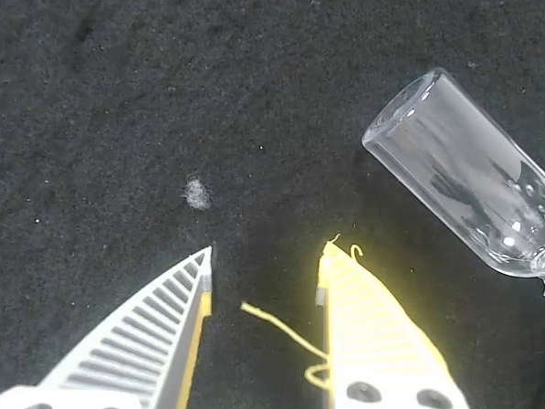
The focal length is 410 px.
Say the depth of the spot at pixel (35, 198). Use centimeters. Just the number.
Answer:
15.4
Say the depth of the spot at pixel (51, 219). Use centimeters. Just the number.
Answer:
15.5
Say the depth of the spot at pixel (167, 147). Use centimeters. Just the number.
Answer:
16.5
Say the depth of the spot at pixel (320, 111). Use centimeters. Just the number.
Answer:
18.2
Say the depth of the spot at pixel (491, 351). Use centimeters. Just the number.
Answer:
19.7
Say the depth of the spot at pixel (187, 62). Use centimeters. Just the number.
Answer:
16.9
